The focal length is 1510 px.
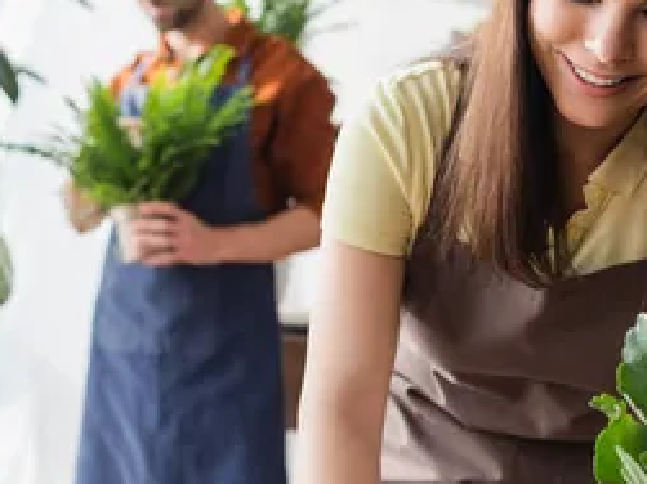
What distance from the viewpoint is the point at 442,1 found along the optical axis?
3.68 m

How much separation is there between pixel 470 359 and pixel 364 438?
0.16 meters

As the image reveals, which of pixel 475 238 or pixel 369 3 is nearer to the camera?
pixel 475 238

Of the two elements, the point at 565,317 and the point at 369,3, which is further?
the point at 369,3

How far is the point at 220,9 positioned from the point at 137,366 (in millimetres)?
725

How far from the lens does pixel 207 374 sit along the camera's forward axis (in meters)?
2.85

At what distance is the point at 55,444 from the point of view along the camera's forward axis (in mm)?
3598

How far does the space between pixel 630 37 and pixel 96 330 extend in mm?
1827

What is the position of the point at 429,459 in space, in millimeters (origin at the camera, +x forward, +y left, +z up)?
(1548, -108, -224)

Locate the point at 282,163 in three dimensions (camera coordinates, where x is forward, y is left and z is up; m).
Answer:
(2.93, 0.08, 0.15)

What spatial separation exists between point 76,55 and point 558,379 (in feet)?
7.88

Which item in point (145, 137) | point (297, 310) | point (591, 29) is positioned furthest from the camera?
point (297, 310)

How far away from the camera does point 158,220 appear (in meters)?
2.76

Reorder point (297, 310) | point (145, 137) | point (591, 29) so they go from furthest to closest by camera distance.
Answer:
point (297, 310) → point (145, 137) → point (591, 29)

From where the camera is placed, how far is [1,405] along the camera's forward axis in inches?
143

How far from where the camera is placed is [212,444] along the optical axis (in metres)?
2.86

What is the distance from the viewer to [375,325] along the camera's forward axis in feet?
4.70

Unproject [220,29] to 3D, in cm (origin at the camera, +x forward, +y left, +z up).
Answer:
(297, 20, 42)

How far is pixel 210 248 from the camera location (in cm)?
278

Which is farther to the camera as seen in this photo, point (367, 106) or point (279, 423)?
point (279, 423)

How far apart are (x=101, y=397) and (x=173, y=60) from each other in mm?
677

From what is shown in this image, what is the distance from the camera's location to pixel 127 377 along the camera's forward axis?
2.88 meters

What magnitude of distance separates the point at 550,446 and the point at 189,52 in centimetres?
164
